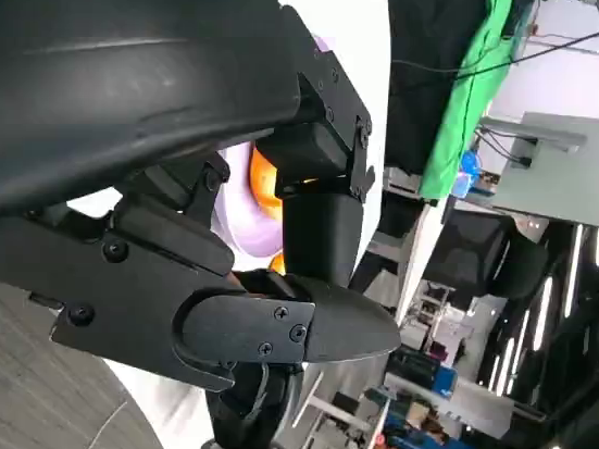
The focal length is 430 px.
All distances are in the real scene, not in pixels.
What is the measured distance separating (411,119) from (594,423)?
4482 mm

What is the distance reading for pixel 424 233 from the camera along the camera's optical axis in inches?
52.23

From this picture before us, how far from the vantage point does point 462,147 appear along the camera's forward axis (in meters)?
1.04

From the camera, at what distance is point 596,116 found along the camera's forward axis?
205.6 centimetres

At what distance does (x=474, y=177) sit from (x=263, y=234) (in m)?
1.19

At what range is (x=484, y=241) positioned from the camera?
2.12 m

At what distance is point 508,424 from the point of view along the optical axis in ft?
16.96

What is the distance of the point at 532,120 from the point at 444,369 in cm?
464.9

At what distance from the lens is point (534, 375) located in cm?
531.1

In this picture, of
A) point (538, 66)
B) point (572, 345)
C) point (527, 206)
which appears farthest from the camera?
point (572, 345)

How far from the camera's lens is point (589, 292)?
203.58 inches

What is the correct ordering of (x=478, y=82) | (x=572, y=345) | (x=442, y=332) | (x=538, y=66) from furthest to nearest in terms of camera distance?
(x=442, y=332), (x=572, y=345), (x=538, y=66), (x=478, y=82)

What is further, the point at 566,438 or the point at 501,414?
the point at 501,414

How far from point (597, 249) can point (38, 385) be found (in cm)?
588.9

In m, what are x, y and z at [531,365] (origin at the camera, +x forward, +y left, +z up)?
(5.329, -2.944, -1.807)

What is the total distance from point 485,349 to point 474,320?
405 millimetres

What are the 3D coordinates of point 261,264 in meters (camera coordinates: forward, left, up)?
(0.460, 0.041, -0.043)

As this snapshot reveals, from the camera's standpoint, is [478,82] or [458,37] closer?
[458,37]

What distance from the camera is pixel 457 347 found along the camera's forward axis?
226.89 inches

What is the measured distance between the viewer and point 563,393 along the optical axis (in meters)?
4.82

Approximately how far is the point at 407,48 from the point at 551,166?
851mm

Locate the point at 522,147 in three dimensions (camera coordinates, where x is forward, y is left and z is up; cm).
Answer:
(151.2, -79.6, 27.7)
